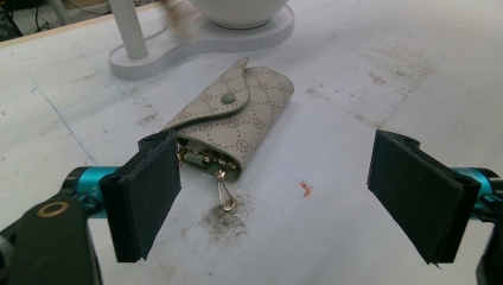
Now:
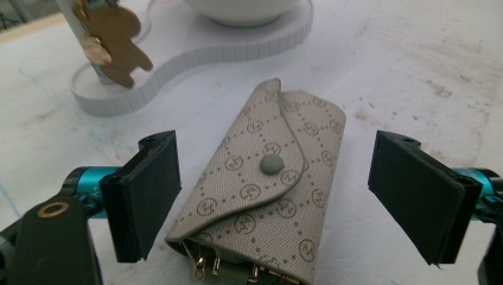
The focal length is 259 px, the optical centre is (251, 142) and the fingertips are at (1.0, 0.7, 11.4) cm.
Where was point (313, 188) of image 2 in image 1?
[254, 116]
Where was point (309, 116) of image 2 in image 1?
[263, 80]
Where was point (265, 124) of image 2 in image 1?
[231, 80]
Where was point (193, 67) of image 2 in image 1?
[196, 54]
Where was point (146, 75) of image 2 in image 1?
[160, 54]
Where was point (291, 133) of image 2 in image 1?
[245, 85]
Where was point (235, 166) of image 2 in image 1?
[206, 100]
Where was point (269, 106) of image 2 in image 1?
[237, 71]
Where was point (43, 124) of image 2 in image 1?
[86, 81]
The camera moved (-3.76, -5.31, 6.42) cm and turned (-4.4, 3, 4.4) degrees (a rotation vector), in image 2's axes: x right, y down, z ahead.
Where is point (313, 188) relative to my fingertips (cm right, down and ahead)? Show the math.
In image 1: (254, 116)
Lens distortion: small
Corrected for the turn = (254, 116) rotated by (4.4, -3, -4.4) degrees = (238, 96)
Disparity in y = 96 - 188 = -92 px
Pixels from centre = 96 - 142 = -46 px
Depth = (focal length × move down - pixels from centre × move ahead) / disparity = (259 × (-5.31) - (-46) × 6.42) / (-92) = (-1375.29 - (-295.32)) / (-92) = -1079.97 / (-92) = 11.7 cm
Right of the camera = (x - centre x) × depth / focal length = (313 - 251) × 11.7 / 259 = 2.8 cm
Down from the camera = (y - centre y) × depth / focal length = (188 - 142) × 11.7 / 259 = 2.1 cm
From the fingertips = (right, down, depth) - fingertips = (2.8, 2.1, 11.7) - (1.0, 0.7, 11.4) = (1.8, 1.4, 0.3) cm
Would closing now pinch that exact spot? maybe
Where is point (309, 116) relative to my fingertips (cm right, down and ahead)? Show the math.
In image 1: (263, 80)
Lens distortion: small
Corrected for the turn = (263, 80) rotated by (4.4, -3, -4.4) degrees = (244, 58)
Disparity in x = 244 - 309 = -65 px
Pixels from centre = 244 - 251 = -7 px
Depth = (focal length × move right - pixels from centre × move ahead) / disparity = (259 × (-3.76) - (-7) × 6.42) / (-65) = (-973.84 - (-44.94)) / (-65) = -928.9 / (-65) = 14.3 cm
Right of the camera = (x - centre x) × depth / focal length = (309 - 251) × 14.3 / 259 = 3.2 cm
Down from the camera = (y - centre y) × depth / focal length = (116 - 142) × 14.3 / 259 = -1.4 cm
From the fingertips = (right, down, depth) - fingertips = (3.2, -1.4, 14.3) - (1.0, 0.7, 11.4) = (2.2, -2.1, 2.9) cm
Would closing now pinch that exact spot? no
